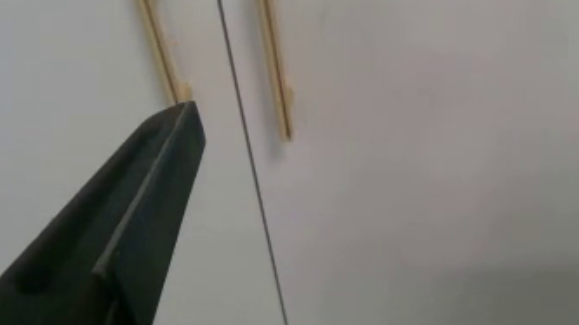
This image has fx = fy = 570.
Measured from the camera, the farther of the point at (x=513, y=112) and the point at (x=393, y=310) is the point at (x=393, y=310).
Between the point at (x=543, y=291) and the point at (x=569, y=0), the one that lies farther from the camera is the point at (x=543, y=291).
Along the camera's viewing axis, the pale cabinet fronts near (x=515, y=84) are 404 mm out.
The scene depth at the point at (x=367, y=204) is 513 mm.
The distance from the camera to the point at (x=421, y=193) is 496 mm.
